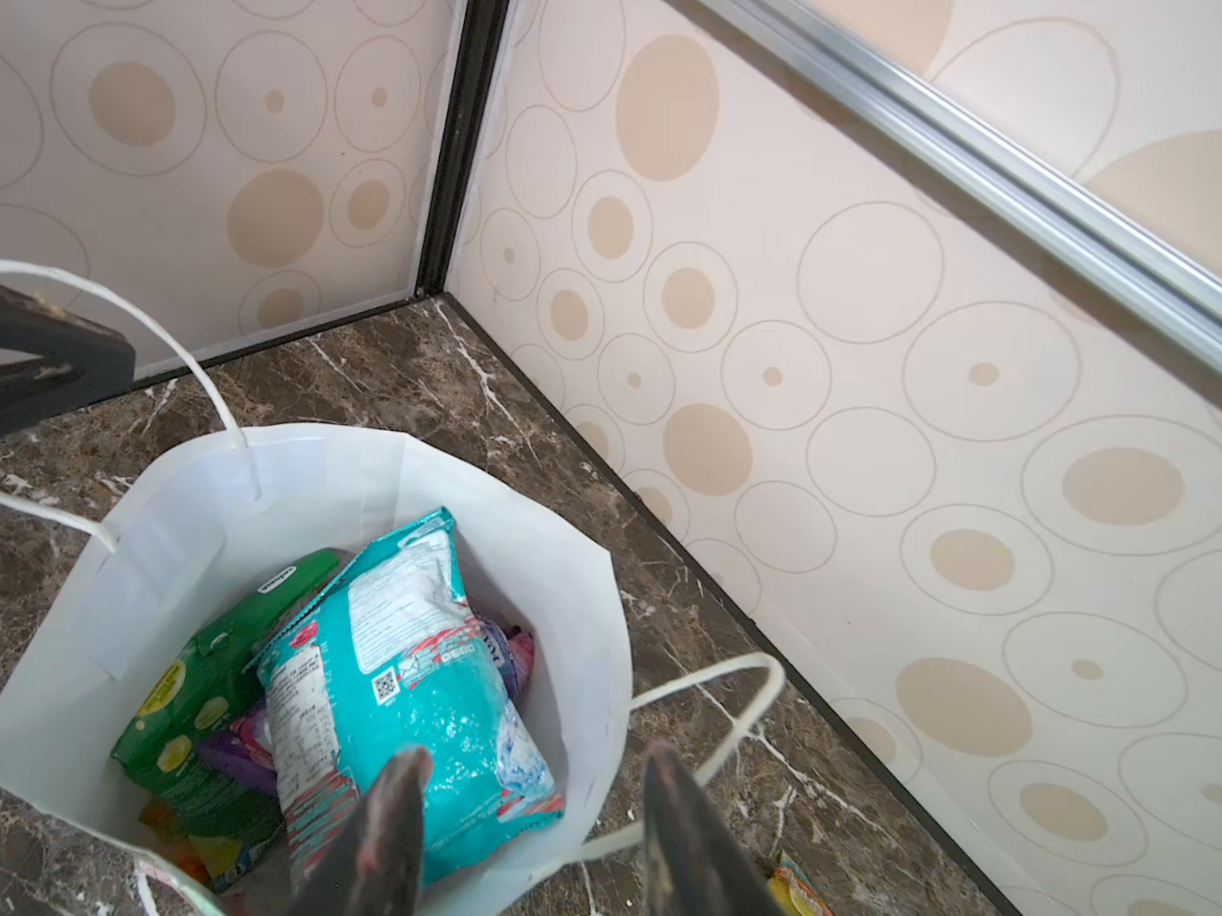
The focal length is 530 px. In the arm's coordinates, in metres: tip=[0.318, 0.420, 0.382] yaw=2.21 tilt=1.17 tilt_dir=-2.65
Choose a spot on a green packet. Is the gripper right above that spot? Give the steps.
Green packet: at (202, 692)
Spot straight below the gripper: (354, 892)
Error right in the picture ≈ -0.101 m
Error up in the picture ≈ 0.071 m
Picture right, in the arm's axes = (cos(yaw), sin(yaw)) = (cos(2.21), sin(2.21)) = (-0.597, 0.803)
Picture up, in the arm's axes = (-sin(yaw), cos(yaw)) = (-0.803, -0.597)
Move = error right × picture right + error up × picture up = -0.101 × (-0.597, 0.803) + 0.071 × (-0.803, -0.597) = (0.003, -0.123) m
New position = tip + move = (0.318, 0.420) + (0.003, -0.123) = (0.321, 0.297) m
Length of the move = √(0.003² + (-0.123)²) = 0.123 m
Lined up (within 0.02 m)? 0.123 ≥ 0.02, so no
